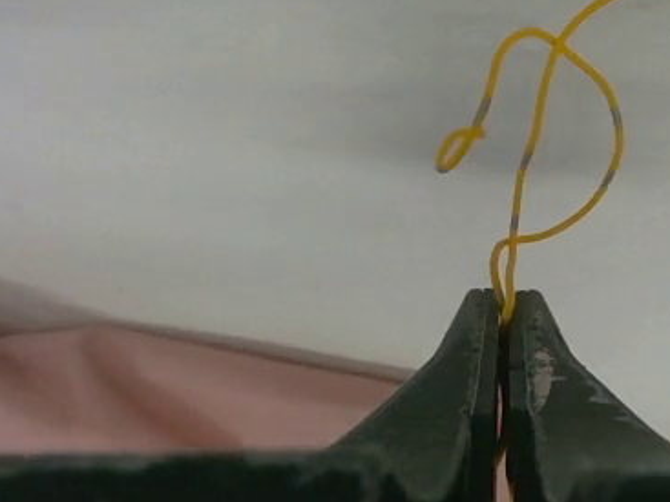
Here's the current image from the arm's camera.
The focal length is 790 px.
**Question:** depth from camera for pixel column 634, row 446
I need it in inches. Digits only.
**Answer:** 2.9

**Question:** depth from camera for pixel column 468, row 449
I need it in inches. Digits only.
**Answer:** 3.0

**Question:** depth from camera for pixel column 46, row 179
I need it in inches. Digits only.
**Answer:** 9.4

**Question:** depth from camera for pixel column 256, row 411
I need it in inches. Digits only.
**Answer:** 9.9

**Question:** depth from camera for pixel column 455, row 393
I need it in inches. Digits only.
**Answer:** 3.7

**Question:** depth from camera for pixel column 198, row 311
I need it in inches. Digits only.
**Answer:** 10.1

